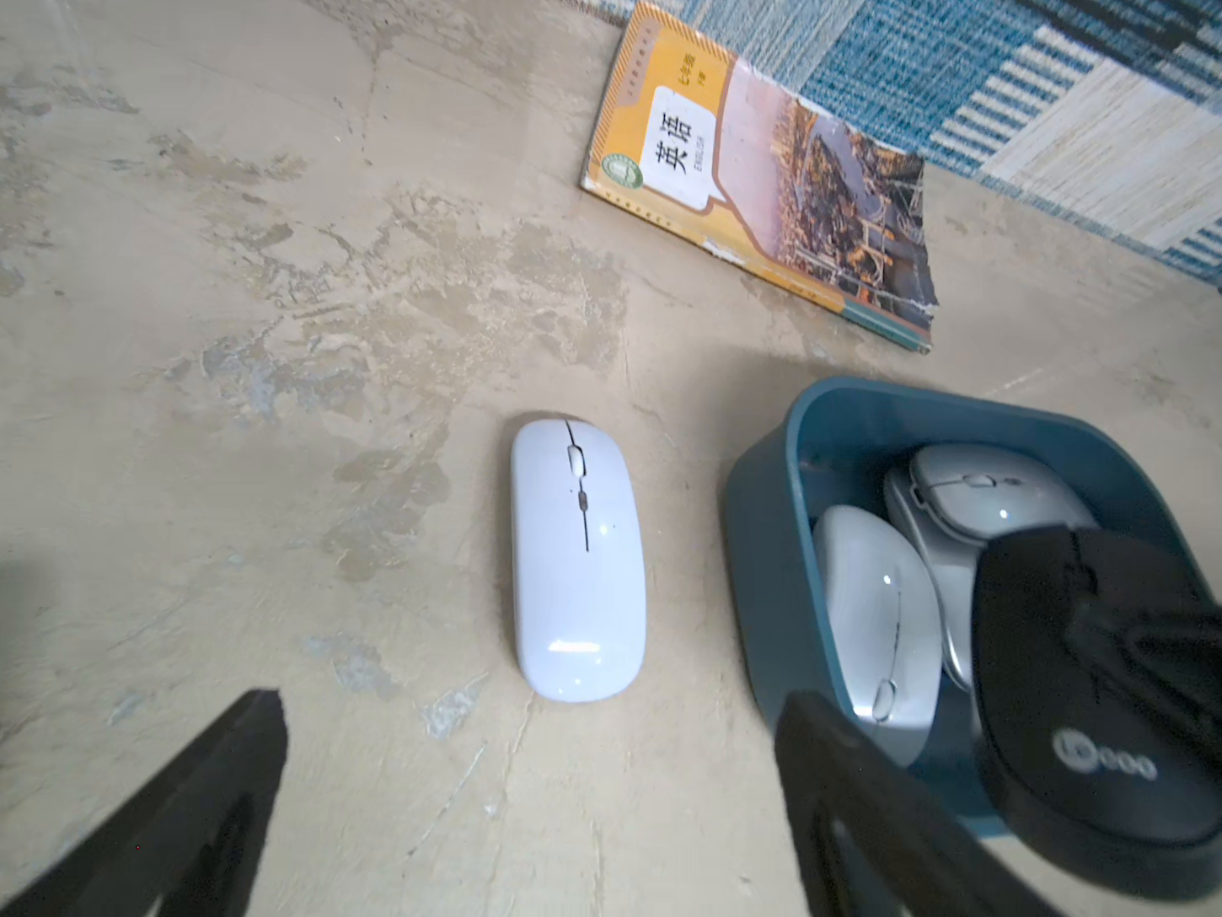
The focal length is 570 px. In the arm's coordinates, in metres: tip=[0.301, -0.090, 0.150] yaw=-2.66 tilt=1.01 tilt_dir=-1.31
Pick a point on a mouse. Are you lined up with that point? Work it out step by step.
Mouse: pixel (578, 543)
Where the gripper would land if lowered vertically: (418, 726)
Offset right in the image ≈ 0.053 m
Offset up in the image ≈ 0.060 m
Image right, in the arm's axes = (cos(yaw), sin(yaw)) = (cos(-2.66), sin(-2.66)) = (-0.886, -0.463)
Image up, in the arm's axes = (-sin(yaw), cos(yaw)) = (0.463, -0.886)
Move = offset right · image right + offset up · image up = 0.053 · (-0.886, -0.463) + 0.060 · (0.463, -0.886) = (-0.019, -0.078) m
Target = tip + move = (0.301, -0.090) + (-0.019, -0.078) = (0.282, -0.168) m
Length of the move = √((-0.019)² + (-0.078)²) = 0.080 m
Lined up (within 0.02 m)? 0.080 ≥ 0.02, so no
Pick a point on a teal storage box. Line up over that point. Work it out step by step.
Teal storage box: pixel (854, 426)
Where the gripper would land if lowered vertically: (418, 726)
Offset right in the image ≈ 0.202 m
Offset up in the image ≈ 0.125 m
Image right, in the arm's axes = (cos(yaw), sin(yaw)) = (cos(-2.66), sin(-2.66)) = (-0.886, -0.463)
Image up, in the arm's axes = (-sin(yaw), cos(yaw)) = (0.463, -0.886)
Move = offset right · image right + offset up · image up = 0.202 · (-0.886, -0.463) + 0.125 · (0.463, -0.886) = (-0.121, -0.204) m
Target = tip + move = (0.301, -0.090) + (-0.121, -0.204) = (0.180, -0.294) m
Length of the move = √((-0.121)² + (-0.204)²) = 0.237 m
Lined up before moving (within 0.02 m)? 0.237 ≥ 0.02, so no
